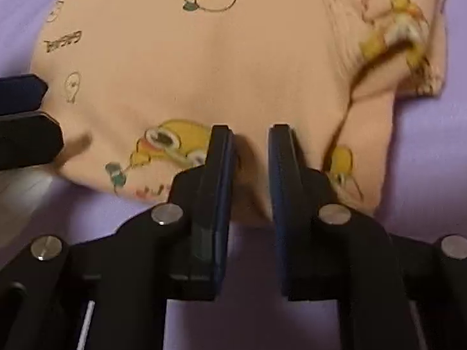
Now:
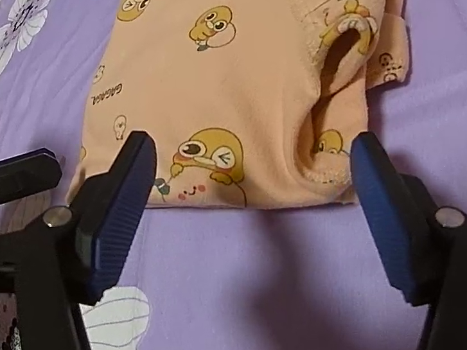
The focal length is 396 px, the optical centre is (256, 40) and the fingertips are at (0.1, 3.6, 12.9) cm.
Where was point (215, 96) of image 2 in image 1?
[202, 75]
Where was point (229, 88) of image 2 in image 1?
[223, 70]
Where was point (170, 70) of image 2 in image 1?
[146, 27]
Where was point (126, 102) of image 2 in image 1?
[84, 56]
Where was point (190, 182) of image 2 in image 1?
[156, 178]
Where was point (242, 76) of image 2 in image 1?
[241, 57]
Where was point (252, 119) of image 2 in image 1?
[249, 116]
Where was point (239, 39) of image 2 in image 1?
[241, 6]
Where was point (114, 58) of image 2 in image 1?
out of view
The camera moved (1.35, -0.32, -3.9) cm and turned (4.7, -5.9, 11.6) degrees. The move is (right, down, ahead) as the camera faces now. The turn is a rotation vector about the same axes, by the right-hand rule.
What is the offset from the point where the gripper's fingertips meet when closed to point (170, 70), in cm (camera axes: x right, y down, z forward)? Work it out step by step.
In image 1: (146, 27)
Lens distortion: too large to triangulate
Depth by eye ≈ 18.9 cm
Right of the camera = (x − centre x) × depth ÷ focal length = (170 − 256) × 18.9 ÷ 396 = -4.1 cm
Down from the camera = (y − centre y) × depth ÷ focal length = (70 − 40) × 18.9 ÷ 396 = 1.4 cm
Offset = (right, down, depth) − fingertips = (-4.1, 1.4, 18.9) − (0.1, 3.6, 12.9) = (-4.2, -2.2, 6.0) cm
Between the fingers? no
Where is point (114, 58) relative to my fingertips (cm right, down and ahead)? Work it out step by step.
In image 1: out of view, so can't triangulate
Depth by eye ≈ 23.3 cm
Right of the camera ≈ -8.8 cm
Down from the camera ≈ 1.1 cm
Offset = (right, down, depth) − fingertips = (-8.8, 1.1, 23.3) − (0.1, 3.6, 12.9) = (-8.9, -2.5, 10.4) cm
Between the fingers? no
